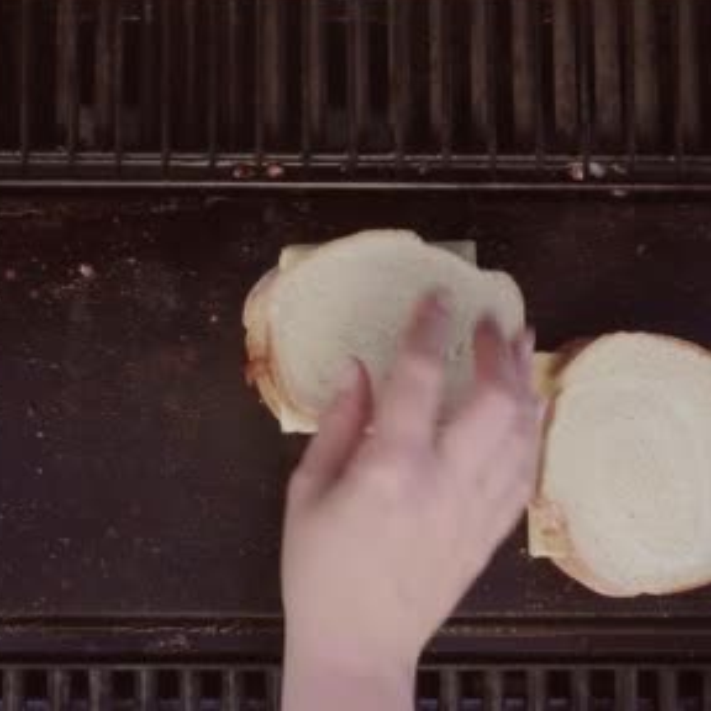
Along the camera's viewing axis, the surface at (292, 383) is 40.8 inches out.
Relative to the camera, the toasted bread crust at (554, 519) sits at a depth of 41.0 inches.
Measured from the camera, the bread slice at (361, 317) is 40.8 inches away.
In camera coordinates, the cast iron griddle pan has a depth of 42.2 inches.
